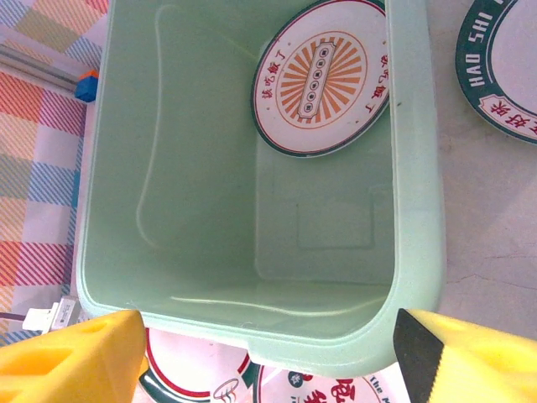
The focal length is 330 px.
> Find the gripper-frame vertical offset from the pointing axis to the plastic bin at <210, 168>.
It's 5.0 cm down in the gripper's frame.
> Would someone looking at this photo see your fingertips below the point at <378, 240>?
Yes.
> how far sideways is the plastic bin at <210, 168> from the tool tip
Should be 6.1 cm left.
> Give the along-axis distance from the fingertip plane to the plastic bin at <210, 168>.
Still 26.4 cm.
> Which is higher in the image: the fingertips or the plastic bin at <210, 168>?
In the image, the plastic bin at <210, 168> appears higher than the fingertips.
